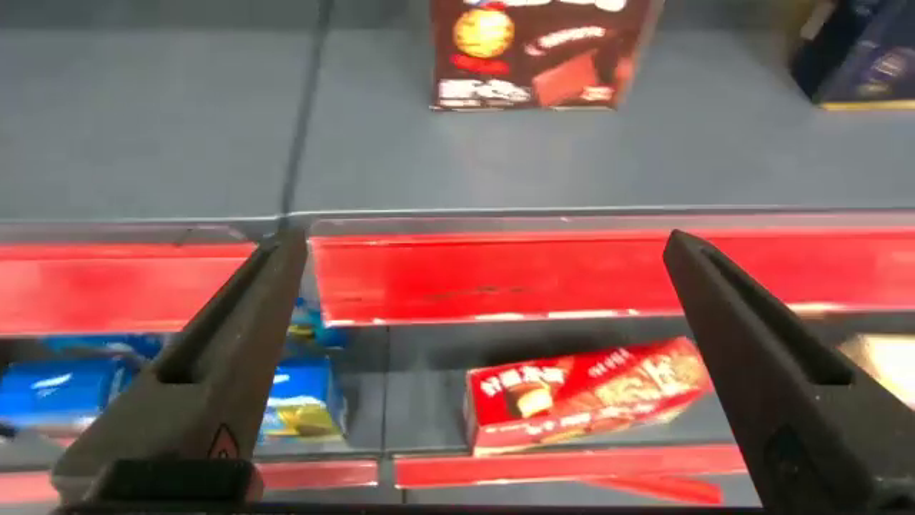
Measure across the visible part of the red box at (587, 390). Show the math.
True span ≈ 8.0 cm
Endpoints: (582, 355), (593, 430)
Span in the image = √((593 − 582)² + (430 − 355)²) = 76 px
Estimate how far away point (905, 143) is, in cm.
20.9
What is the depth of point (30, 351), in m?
0.457
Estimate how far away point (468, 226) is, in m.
0.183
